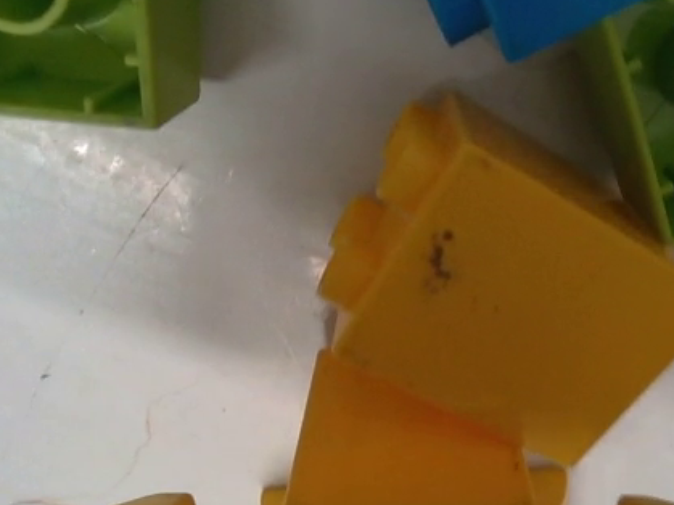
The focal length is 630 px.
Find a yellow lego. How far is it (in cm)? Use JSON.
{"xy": [493, 285], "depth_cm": 7.5}
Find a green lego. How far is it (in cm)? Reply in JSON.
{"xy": [24, 15], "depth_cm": 7.3}
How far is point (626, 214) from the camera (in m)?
0.09
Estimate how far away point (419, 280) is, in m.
0.07
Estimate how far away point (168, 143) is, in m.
0.10
